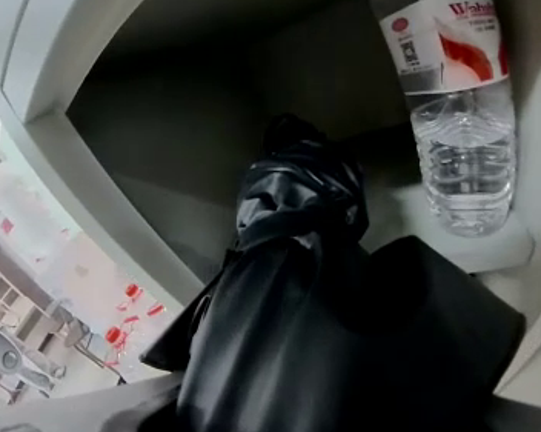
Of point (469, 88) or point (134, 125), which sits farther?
point (134, 125)

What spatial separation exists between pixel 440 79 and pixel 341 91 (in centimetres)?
32.8

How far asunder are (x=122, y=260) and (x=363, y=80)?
1.415ft

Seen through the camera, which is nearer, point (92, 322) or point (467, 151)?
point (467, 151)

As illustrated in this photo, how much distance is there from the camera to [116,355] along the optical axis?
0.710m

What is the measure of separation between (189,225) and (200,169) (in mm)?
71

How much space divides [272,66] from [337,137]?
0.179 metres

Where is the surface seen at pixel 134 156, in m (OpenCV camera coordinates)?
(-0.119, -0.056, 0.194)

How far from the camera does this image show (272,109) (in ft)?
1.499

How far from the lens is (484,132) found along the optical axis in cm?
10.2

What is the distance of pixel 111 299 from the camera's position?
0.973 m

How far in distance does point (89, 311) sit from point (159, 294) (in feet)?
3.784

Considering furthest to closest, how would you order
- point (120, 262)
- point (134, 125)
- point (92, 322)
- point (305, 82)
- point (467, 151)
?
point (92, 322) > point (305, 82) > point (134, 125) > point (120, 262) > point (467, 151)

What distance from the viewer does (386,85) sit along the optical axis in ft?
1.164

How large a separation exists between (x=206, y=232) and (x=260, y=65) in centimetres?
34.9

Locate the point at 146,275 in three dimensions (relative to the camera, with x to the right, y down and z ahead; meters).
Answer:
(-0.093, 0.042, 0.159)

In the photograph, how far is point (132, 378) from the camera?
2.171 feet

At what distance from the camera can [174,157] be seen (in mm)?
236

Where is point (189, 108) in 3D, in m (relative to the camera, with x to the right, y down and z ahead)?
(-0.097, -0.131, 0.271)

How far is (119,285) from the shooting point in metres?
1.026

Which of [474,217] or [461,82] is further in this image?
[474,217]

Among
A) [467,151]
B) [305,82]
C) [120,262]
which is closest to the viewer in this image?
[467,151]

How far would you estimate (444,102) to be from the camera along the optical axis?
10.7 cm
